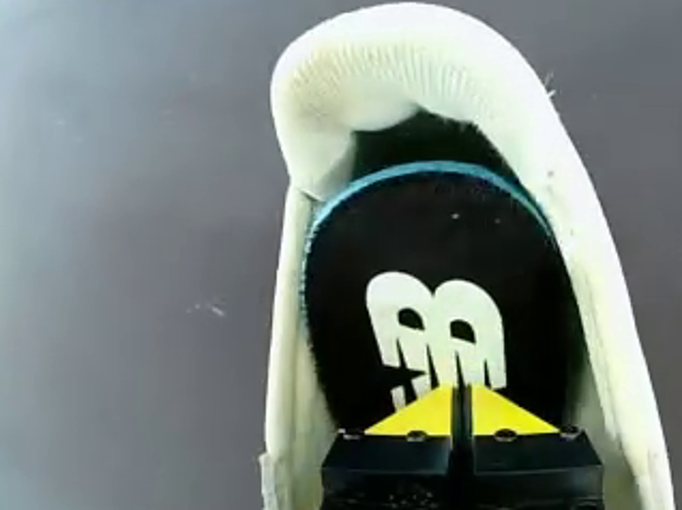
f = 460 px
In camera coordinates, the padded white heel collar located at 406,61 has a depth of 6.7 cm.
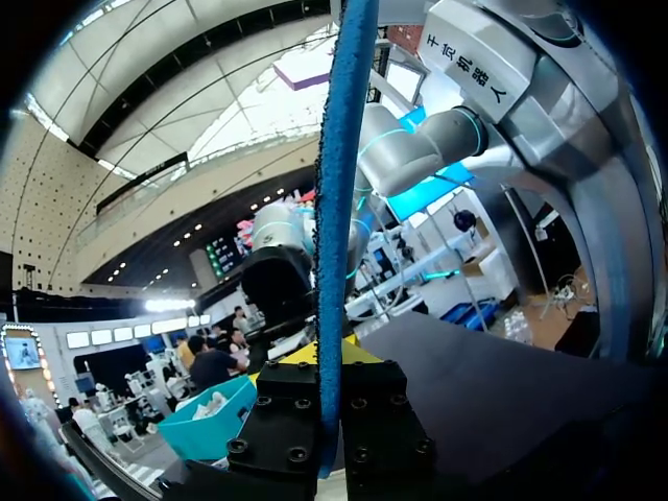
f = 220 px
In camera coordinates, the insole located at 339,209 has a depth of 5.2 cm.
